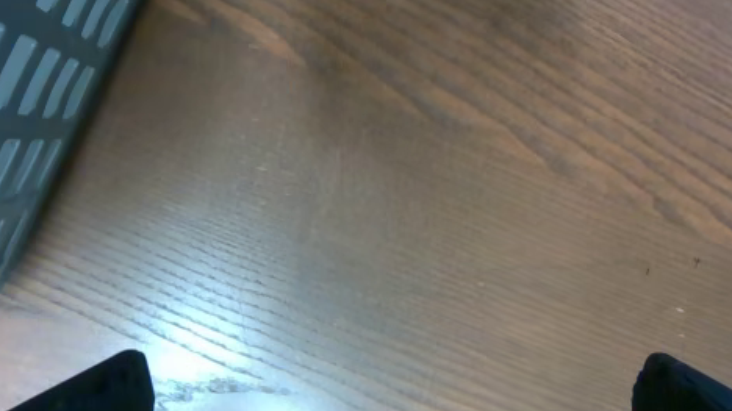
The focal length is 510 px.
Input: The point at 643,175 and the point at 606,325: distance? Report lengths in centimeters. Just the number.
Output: 10.3
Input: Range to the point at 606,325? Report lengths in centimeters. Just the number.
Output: 33.1
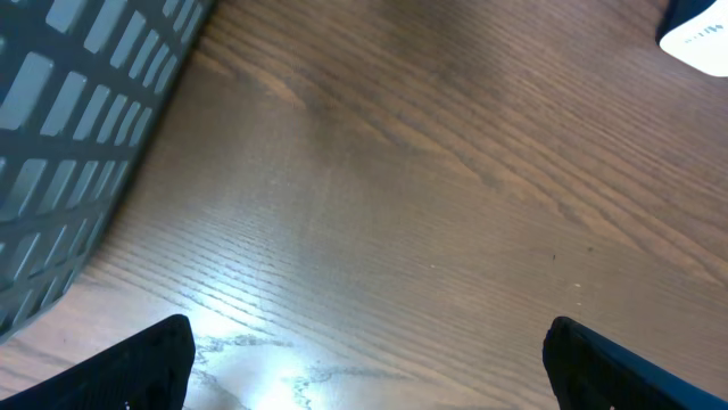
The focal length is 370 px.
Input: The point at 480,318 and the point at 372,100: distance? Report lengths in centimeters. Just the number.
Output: 21.2
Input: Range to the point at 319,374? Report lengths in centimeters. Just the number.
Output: 30.6
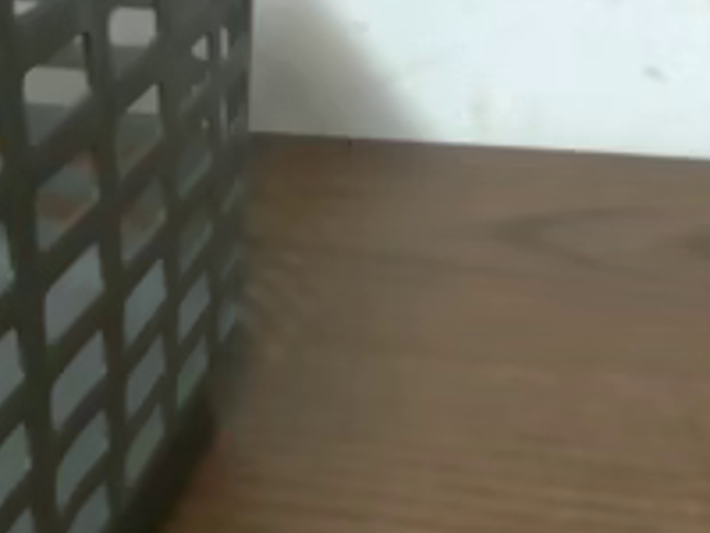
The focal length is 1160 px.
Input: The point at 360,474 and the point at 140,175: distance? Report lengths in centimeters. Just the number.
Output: 14.6
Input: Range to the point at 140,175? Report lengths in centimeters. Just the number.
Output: 28.0
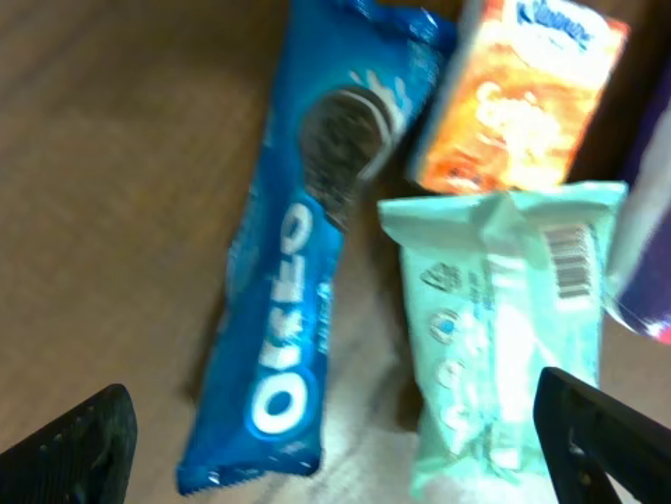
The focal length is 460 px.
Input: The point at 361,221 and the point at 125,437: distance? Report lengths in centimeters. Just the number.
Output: 11.9
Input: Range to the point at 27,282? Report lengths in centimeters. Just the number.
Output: 17.9
